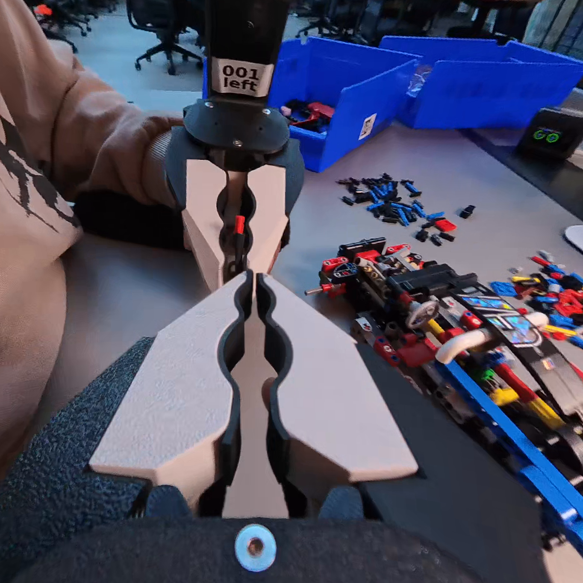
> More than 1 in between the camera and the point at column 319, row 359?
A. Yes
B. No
A
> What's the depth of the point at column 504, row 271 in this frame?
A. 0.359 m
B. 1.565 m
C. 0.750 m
A
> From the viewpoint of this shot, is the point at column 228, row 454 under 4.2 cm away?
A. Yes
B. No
B
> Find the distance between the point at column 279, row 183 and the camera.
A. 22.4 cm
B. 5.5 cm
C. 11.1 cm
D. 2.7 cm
A
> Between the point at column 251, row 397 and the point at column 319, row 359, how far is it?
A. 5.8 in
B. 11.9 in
A
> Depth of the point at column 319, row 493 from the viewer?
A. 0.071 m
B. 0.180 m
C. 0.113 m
A
